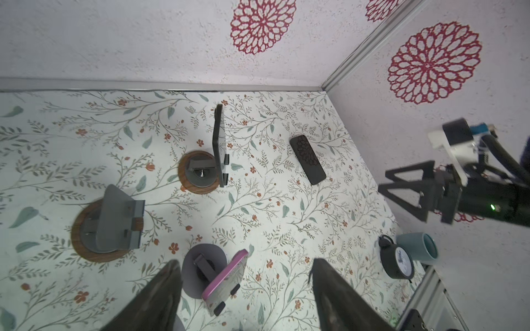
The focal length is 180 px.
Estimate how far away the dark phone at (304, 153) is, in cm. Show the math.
Actual size ≈ 14.6 cm
Endpoints: (296, 136), (319, 181)
Size in pixels = √((319 − 296)² + (181 − 136)²) = 51 px
Distance = focal length × actual size / size in pixels = 180 × 14.6 / 51 = 51.5 cm
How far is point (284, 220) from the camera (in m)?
0.452
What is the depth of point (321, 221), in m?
0.501
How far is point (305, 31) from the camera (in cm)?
52.8
